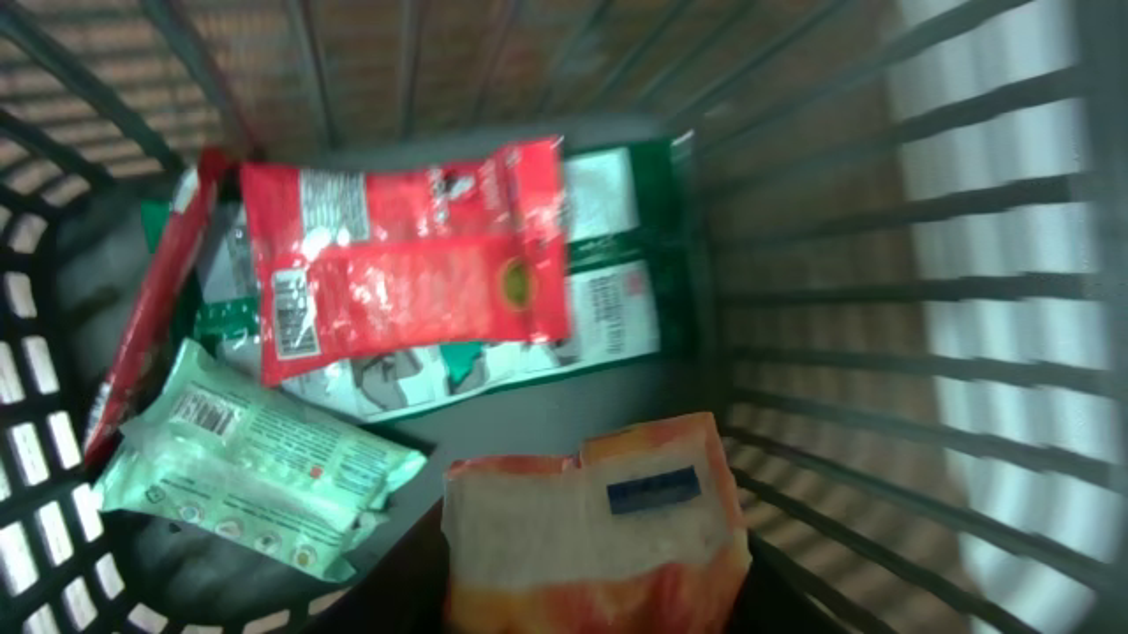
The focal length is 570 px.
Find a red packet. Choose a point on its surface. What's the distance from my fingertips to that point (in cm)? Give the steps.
Where the fingertips would meet: pixel (563, 520), depth ~ 9.5 cm
Red packet: pixel (409, 258), depth ~ 29.9 cm
Forward = object depth - fingertip depth = 29.9 - 9.5 = 20.4 cm
Right of the fingertips ~ -8.2 cm
Down from the fingertips ~ -6.5 cm
Distance = sqrt(forward**2 + right**2 + down**2) = sqrt(20.4**2 + (-8.2)**2 + (-6.5)**2) = 22.9 cm
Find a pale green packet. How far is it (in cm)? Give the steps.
Position in the image: (237, 464)
Edges: (134, 419), (369, 535)
Span in the image = sqrt((369 - 134)**2 + (535 - 419)**2) = 262 px
Actual span ~ 12.8 cm
Depth = focal length * actual span / span in the image = 570 * 12.8 / 262 = 27.8 cm
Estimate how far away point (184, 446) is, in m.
0.27
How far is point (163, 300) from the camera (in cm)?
27.2
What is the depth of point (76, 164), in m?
0.25
